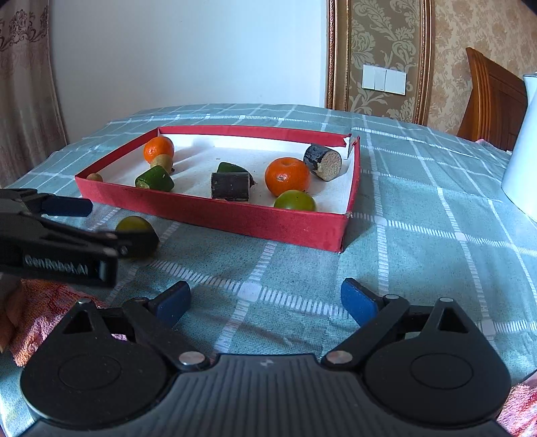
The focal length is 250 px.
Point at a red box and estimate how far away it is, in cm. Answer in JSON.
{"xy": [250, 148], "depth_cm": 35.1}
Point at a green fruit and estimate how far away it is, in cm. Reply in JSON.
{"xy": [291, 199], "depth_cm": 19.1}
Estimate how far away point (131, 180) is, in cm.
29.4
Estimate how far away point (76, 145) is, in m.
0.49
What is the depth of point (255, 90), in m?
0.85
